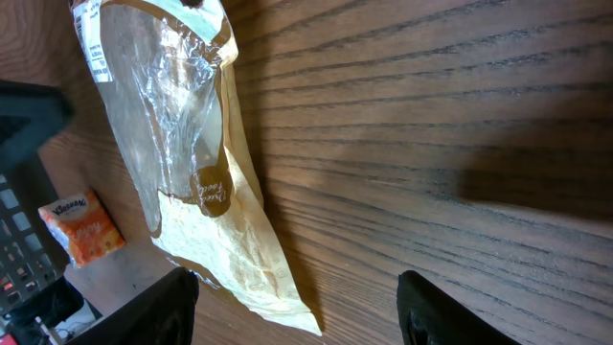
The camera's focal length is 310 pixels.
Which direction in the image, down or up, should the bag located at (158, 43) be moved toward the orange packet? down
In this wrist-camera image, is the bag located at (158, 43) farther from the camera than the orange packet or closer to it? closer
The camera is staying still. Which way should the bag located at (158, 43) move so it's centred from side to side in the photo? right
